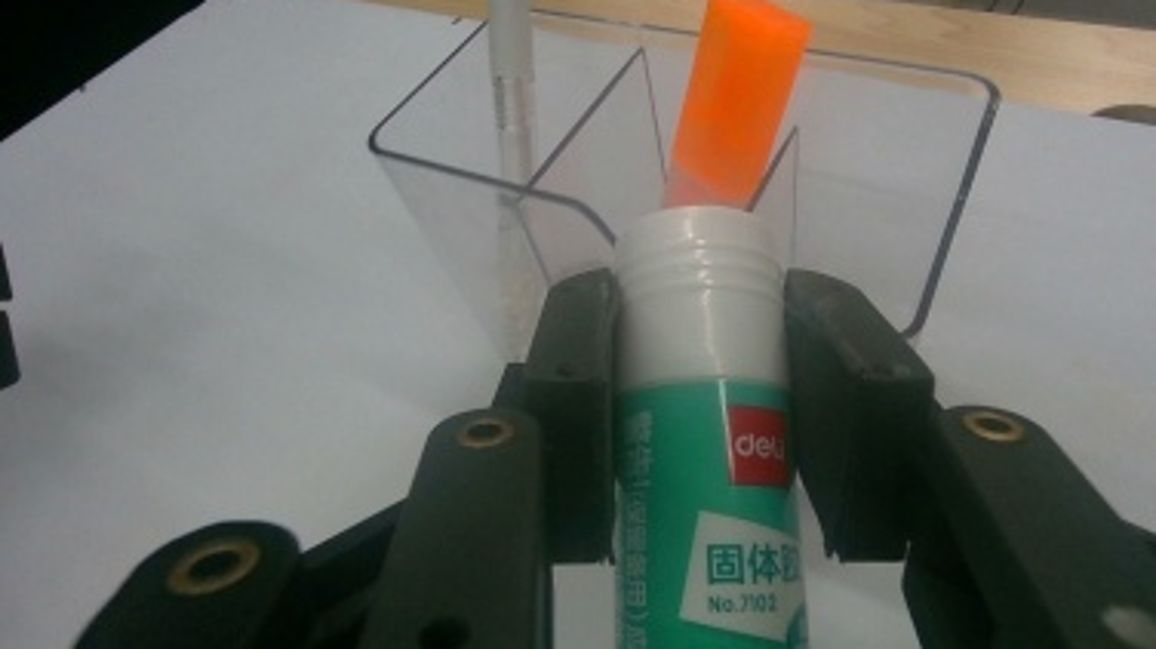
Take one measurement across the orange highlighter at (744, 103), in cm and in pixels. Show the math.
Physical span ≈ 2.2 cm
Edges: (689, 89), (784, 113)
Span in the image = √((784 - 689)² + (113 - 89)²) = 98 px
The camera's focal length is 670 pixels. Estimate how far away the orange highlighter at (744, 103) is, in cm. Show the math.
Distance from the camera = focal length · physical span / span in the image = 670 · 2.2 / 98 = 15.0 cm
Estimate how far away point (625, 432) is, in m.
0.094
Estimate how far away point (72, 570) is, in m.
0.214
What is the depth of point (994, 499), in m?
0.062
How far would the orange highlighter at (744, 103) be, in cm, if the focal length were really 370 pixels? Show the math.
Distance from the camera = focal length · physical span / span in the image = 370 · 2.2 / 98 = 8.3 cm
